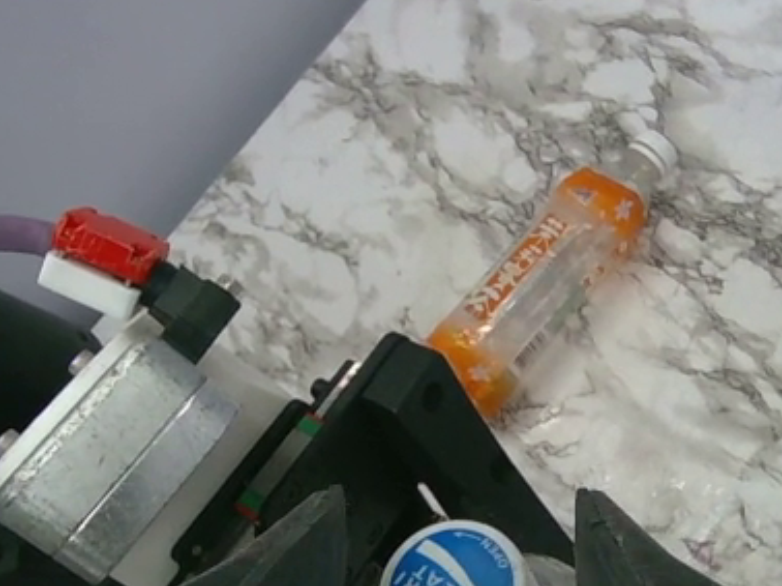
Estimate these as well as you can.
Should a hand pushing the bottle at (586, 232) toward the gripper rest on its right side, camera's view? yes
Imagine arms parked at each side of the frame. Which arm, right or left, would need to stretch more to reach the bottle at (586, 232)? left
